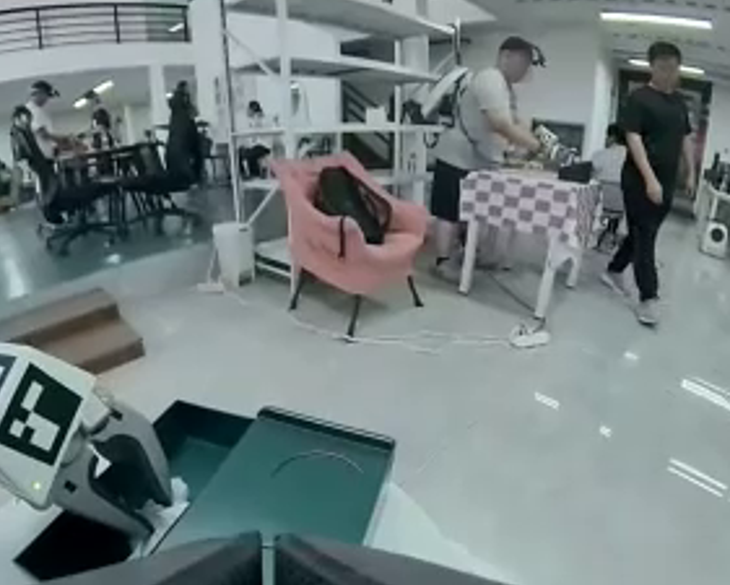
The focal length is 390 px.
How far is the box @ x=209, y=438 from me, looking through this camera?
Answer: 0.42m
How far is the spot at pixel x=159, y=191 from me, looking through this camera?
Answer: 3.05m
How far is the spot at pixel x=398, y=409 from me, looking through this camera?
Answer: 1.60m
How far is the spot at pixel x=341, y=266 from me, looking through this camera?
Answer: 1.98m
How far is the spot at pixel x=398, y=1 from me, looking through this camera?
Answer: 3.74m
